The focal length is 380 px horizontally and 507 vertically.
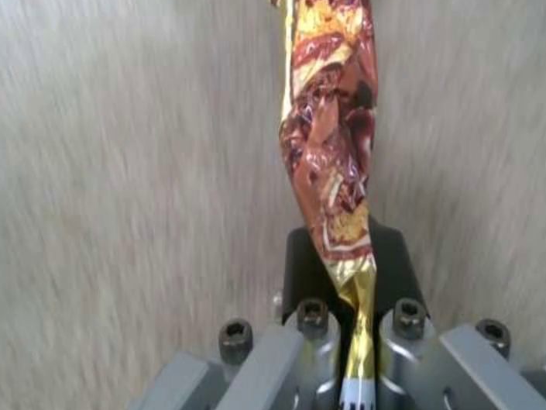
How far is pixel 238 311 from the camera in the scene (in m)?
0.14

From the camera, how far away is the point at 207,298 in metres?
0.15

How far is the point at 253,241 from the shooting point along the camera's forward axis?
15.2 centimetres

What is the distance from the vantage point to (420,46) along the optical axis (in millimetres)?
175

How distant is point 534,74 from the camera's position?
6.73 inches

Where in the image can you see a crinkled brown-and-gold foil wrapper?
(330, 120)

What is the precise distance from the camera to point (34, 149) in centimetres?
16.4

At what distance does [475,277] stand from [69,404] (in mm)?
158

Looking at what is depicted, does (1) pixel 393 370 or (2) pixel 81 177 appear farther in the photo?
(2) pixel 81 177

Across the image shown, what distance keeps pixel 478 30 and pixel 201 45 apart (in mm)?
132

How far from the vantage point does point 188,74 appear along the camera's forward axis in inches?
6.80

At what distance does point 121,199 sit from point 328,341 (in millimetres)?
104

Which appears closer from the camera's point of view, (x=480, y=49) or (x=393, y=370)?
(x=393, y=370)

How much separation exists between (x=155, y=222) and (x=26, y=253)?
0.160ft

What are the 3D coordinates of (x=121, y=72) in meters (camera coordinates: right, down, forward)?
(-0.067, -0.044, 0.174)

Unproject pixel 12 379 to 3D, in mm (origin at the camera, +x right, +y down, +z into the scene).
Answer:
(-93, 47, 141)

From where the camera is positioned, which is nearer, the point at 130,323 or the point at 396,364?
the point at 396,364

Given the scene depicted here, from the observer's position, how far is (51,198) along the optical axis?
0.16 m
